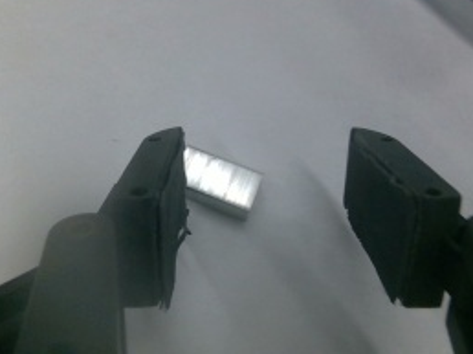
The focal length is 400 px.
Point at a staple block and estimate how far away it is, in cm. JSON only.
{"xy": [224, 182], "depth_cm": 11.4}
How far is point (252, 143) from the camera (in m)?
0.127
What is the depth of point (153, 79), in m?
0.139
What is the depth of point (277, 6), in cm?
16.1
